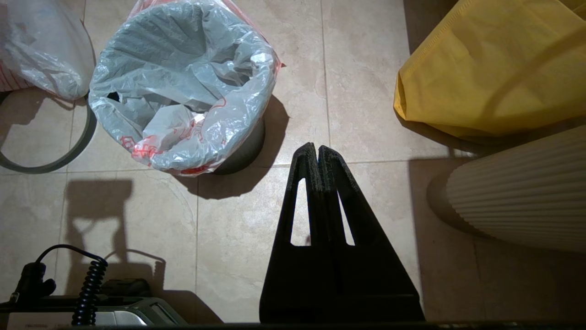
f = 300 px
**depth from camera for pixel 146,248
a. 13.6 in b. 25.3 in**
b

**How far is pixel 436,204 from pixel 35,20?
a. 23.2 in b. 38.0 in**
b

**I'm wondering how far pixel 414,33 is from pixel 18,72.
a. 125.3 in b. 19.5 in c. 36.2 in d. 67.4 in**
c

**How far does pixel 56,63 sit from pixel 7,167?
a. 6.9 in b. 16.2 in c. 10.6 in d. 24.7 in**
c

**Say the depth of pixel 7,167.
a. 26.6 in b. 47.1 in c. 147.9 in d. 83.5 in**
a

